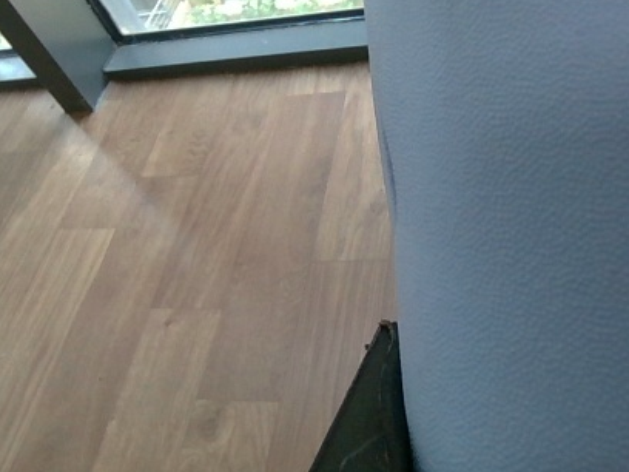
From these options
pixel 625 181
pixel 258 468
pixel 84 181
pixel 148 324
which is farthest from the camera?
pixel 84 181

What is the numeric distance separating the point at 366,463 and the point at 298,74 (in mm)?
988

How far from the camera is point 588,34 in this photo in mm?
59

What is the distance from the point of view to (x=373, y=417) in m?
0.07

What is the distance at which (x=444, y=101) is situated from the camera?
6.6 centimetres

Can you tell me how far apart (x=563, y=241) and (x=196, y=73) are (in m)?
1.10

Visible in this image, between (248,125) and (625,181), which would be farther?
(248,125)

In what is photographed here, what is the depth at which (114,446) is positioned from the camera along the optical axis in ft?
2.34

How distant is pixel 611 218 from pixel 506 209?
0.034ft

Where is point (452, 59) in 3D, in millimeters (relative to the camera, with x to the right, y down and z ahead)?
(15, -19, 66)

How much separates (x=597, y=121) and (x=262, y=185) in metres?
0.84

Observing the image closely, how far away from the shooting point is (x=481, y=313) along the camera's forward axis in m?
0.07

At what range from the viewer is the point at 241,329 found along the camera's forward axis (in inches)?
29.87

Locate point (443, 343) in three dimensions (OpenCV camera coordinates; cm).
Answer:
(1.5, 1.2, 7.1)

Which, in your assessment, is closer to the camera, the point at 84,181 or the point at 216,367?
the point at 216,367

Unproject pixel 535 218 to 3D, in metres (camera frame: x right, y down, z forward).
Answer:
(0.023, -0.002, 0.062)

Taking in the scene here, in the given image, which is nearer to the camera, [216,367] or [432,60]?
[432,60]

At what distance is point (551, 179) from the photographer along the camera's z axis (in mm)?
61

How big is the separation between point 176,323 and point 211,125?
0.35 m

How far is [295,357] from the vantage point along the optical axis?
709 mm

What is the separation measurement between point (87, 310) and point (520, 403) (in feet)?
2.81

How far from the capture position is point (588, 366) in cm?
6.2

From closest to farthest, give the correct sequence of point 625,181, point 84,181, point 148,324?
point 625,181 → point 148,324 → point 84,181
